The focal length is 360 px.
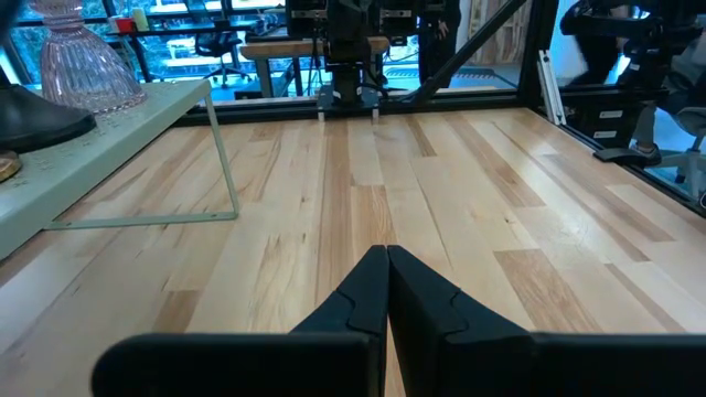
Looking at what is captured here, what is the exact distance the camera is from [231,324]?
0.285 metres

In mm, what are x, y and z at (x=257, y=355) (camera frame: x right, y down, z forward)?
(-10, 15, 35)

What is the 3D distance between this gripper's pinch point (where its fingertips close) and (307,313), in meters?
0.202

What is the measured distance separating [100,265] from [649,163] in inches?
27.33

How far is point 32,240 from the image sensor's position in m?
0.400

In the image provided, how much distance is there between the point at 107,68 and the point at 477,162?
44.9 cm

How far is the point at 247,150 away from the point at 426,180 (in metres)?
0.311

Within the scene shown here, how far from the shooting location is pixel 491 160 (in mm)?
525

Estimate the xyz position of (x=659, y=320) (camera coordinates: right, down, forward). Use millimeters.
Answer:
(231, 90, 268)

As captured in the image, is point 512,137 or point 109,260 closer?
point 109,260

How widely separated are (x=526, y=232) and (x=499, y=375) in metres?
0.368

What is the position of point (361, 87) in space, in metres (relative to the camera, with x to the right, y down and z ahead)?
(0.012, -0.238, 0.737)

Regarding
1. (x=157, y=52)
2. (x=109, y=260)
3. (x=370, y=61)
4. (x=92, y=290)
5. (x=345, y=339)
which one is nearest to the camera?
(x=345, y=339)

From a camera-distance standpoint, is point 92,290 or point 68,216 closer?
point 92,290

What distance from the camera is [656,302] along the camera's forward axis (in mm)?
282

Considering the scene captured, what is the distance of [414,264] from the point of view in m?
0.091

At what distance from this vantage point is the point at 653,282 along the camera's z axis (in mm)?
301

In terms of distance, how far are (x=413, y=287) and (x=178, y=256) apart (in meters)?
0.348

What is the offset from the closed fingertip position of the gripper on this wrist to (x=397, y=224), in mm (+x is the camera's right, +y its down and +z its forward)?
(37, 5, 287)

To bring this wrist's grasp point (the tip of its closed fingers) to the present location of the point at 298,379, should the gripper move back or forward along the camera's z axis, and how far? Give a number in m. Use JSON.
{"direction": "back", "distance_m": 0.073}

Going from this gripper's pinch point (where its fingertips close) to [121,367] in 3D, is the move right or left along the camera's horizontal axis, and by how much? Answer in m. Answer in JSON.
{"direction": "left", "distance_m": 0.034}

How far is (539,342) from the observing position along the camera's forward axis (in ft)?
0.114

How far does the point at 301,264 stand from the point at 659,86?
0.840 meters

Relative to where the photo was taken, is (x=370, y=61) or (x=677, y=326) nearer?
(x=677, y=326)

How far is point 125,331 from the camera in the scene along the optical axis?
283 mm

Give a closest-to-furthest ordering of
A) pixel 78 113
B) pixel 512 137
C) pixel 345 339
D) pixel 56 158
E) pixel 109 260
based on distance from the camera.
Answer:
1. pixel 345 339
2. pixel 56 158
3. pixel 78 113
4. pixel 109 260
5. pixel 512 137

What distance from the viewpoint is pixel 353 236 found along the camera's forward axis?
380 mm
